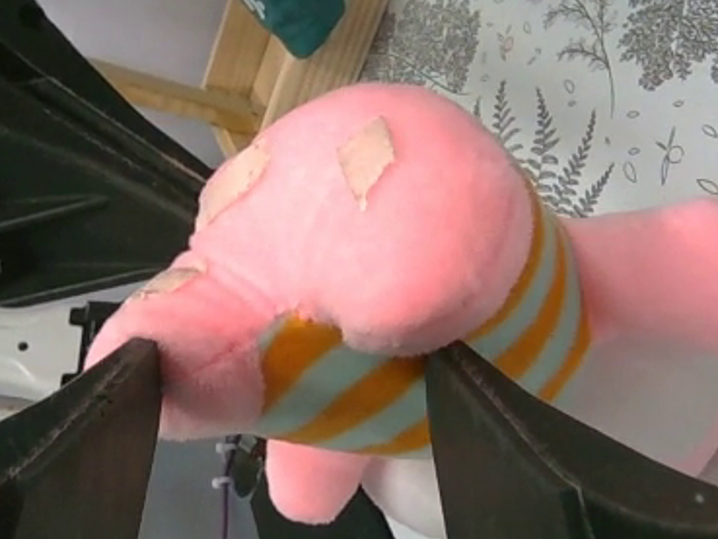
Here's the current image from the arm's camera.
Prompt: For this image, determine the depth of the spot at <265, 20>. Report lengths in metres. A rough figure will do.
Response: 0.48

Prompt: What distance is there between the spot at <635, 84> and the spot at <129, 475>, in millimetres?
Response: 263

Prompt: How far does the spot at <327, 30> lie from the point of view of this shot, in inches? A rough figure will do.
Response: 19

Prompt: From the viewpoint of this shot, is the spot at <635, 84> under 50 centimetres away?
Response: Yes

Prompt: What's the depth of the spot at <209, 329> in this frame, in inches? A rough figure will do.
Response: 6

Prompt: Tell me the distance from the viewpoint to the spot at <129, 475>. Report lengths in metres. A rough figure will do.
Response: 0.12

